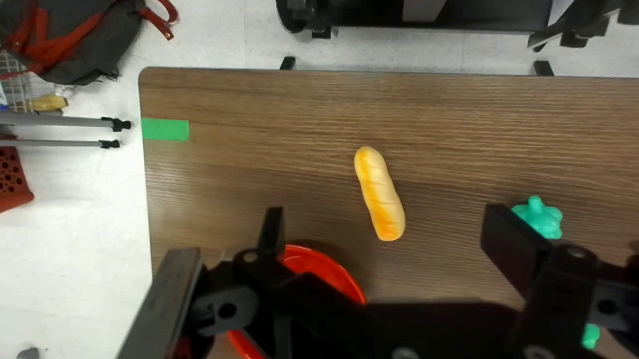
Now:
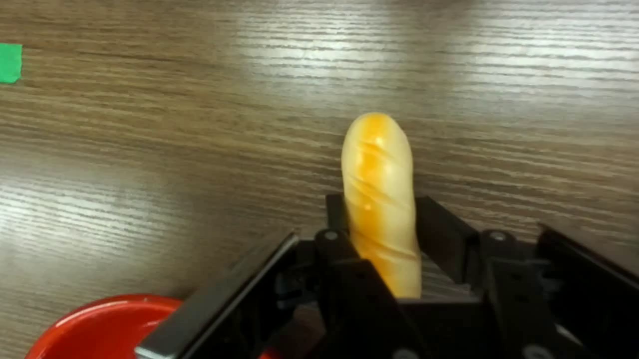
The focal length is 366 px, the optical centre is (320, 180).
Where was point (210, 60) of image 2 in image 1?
[292, 128]
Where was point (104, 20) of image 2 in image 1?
[234, 108]
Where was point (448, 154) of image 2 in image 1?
[413, 171]
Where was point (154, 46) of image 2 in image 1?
[262, 121]
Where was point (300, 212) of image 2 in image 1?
[343, 200]
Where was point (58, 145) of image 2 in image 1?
[213, 172]
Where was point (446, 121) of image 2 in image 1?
[412, 156]
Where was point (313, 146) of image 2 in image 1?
[347, 169]
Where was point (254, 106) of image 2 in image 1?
[317, 150]
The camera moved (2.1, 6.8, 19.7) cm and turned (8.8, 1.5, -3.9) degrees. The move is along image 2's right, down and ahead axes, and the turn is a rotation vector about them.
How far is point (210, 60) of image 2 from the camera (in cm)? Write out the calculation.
In image 1: (292, 128)
Lens distortion: small
Without the rotation = (292, 128) rotated by (-8.8, -1.5, 3.9) degrees = (284, 182)
Disparity in y = 182 - 60 = 122 px
Pixels from centre = 182 - 180 = 2 px
Depth = (focal length × move down - pixels from centre × move ahead) / disparity = (366 × 6.8 - 2 × 19.7) / 122 = (2488.8 - 39.4) / 122 = 2449.4 / 122 = 20.1 cm
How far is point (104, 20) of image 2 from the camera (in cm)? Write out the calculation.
In image 1: (234, 108)
Lens distortion: small
Without the rotation = (234, 108) rotated by (-8.8, -1.5, 3.9) degrees = (229, 159)
Disparity in y = 159 - 20 = 139 px
Pixels from centre = 159 - 180 = -21 px
Depth = (focal length × move down - pixels from centre × move ahead) / disparity = (366 × 6.8 - (-21) × 19.7) / 139 = (2488.8 - (-413.7)) / 139 = 2902.5 / 139 = 20.9 cm
